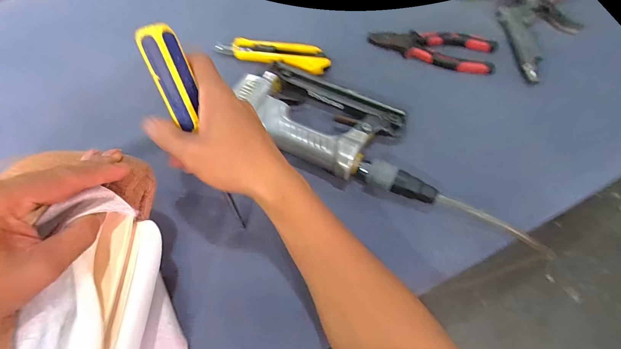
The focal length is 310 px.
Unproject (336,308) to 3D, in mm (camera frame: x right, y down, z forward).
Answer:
(20, 104, 238)

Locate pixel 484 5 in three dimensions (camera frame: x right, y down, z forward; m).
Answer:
(0.230, -0.224, 0.406)

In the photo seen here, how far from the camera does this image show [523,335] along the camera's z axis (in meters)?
0.85

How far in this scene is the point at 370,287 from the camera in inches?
9.23

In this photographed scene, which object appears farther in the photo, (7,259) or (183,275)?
(183,275)

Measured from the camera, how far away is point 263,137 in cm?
24.5

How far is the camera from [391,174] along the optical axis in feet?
1.00

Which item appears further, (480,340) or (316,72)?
(480,340)

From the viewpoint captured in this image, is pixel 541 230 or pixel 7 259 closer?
pixel 7 259

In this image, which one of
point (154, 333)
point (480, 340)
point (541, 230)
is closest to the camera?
point (154, 333)

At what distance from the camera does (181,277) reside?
1.026 feet

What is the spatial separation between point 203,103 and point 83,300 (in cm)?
16.9

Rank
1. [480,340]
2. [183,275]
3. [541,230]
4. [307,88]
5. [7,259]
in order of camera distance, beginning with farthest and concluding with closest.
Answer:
[541,230] → [480,340] → [307,88] → [183,275] → [7,259]

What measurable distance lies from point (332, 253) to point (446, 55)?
29.7 centimetres

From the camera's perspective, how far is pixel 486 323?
35.29 inches

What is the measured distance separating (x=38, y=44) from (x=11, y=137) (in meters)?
0.16

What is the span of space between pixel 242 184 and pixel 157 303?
15.3cm

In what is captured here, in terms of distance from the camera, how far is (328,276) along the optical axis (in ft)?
0.78

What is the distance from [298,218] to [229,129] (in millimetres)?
86

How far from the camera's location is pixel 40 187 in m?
0.19

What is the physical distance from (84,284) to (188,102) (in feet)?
0.51

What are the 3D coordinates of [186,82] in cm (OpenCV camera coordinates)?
(-10.0, -7.4, 24.7)

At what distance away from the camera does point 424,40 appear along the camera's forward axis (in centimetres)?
39.4
